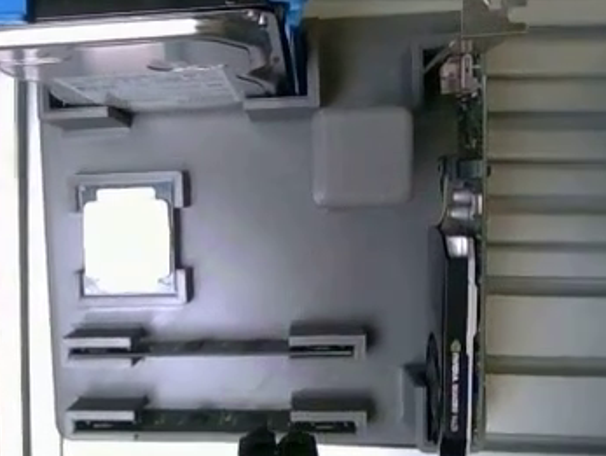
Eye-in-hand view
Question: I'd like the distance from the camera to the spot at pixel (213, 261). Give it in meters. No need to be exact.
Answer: 0.34m

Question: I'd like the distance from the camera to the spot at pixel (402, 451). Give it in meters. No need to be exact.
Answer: 0.35m

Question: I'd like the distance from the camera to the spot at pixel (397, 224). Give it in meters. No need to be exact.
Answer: 0.34m

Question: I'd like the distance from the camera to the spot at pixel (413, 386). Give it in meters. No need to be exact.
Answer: 0.31m

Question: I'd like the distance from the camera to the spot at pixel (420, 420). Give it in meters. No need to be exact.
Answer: 0.30m

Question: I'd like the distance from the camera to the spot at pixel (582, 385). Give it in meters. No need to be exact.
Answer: 0.35m

